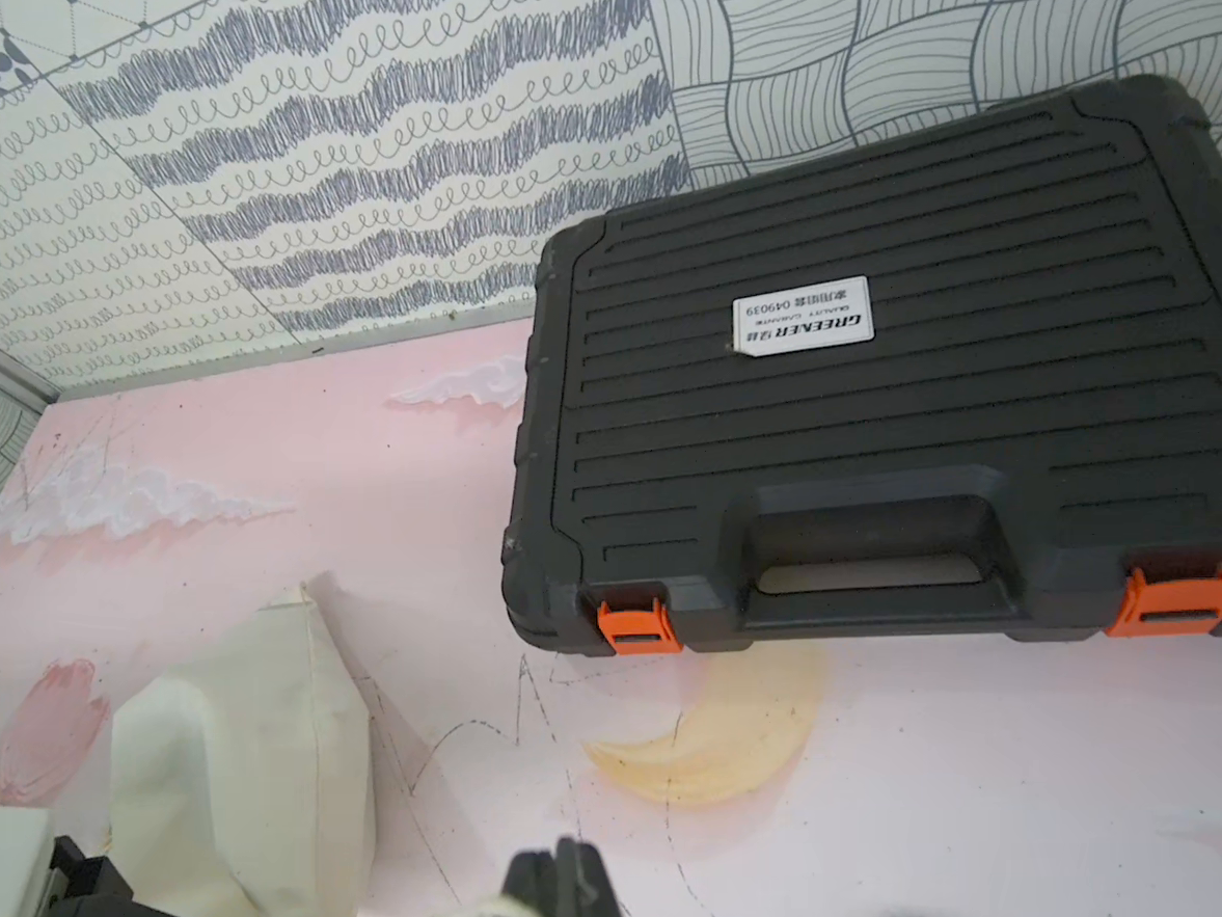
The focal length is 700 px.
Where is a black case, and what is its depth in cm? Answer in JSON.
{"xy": [1087, 413], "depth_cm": 30.0}
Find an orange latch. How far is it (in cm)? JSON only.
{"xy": [1176, 609], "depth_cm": 27.8}
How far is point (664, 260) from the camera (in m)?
0.437
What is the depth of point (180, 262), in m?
0.631
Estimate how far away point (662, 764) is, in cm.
37.4
